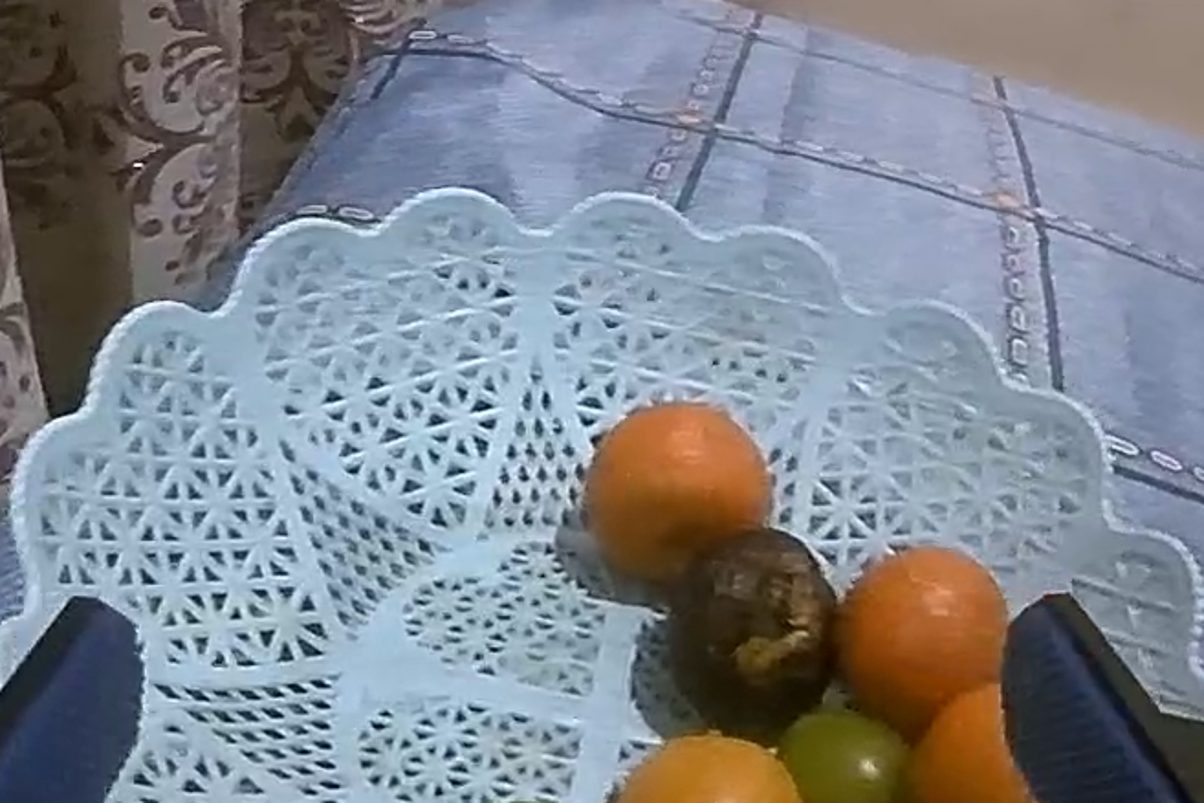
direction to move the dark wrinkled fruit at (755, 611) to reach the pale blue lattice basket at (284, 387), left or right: left
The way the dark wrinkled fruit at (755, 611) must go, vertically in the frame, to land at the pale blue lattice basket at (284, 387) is up.
